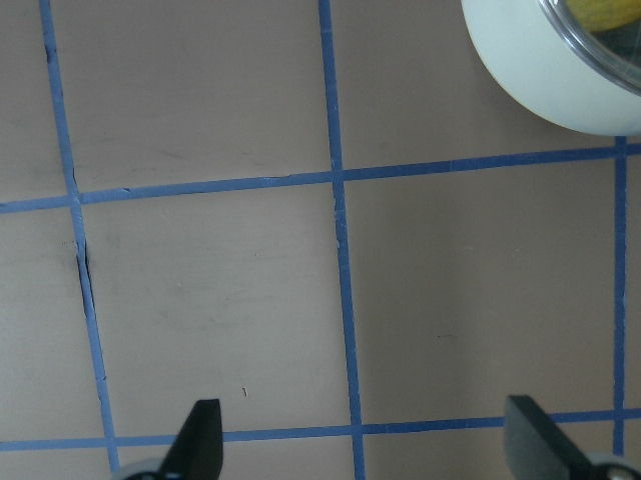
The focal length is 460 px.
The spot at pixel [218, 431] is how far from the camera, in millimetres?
Approximately 141 mm
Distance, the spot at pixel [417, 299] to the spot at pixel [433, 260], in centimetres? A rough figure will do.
Approximately 4 cm
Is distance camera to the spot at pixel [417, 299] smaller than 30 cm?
Nope
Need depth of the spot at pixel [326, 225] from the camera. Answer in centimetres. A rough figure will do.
Approximately 41 cm
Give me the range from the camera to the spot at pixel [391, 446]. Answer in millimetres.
Approximately 437 mm
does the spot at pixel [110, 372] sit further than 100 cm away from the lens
Nope
